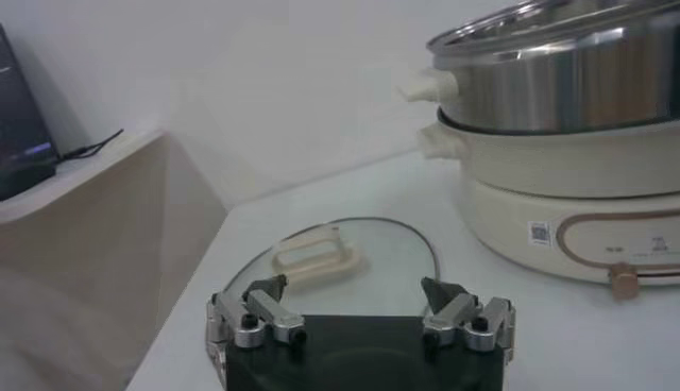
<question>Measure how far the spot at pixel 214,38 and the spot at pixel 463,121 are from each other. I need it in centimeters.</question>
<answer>49.8 cm</answer>
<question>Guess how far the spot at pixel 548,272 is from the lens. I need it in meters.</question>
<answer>0.322 m</answer>
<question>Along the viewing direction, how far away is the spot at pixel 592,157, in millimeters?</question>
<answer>251 mm</answer>
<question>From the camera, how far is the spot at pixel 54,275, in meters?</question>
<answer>0.845 m</answer>
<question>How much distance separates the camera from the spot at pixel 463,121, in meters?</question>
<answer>0.324 m</answer>
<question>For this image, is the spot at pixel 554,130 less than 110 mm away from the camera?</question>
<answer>no</answer>
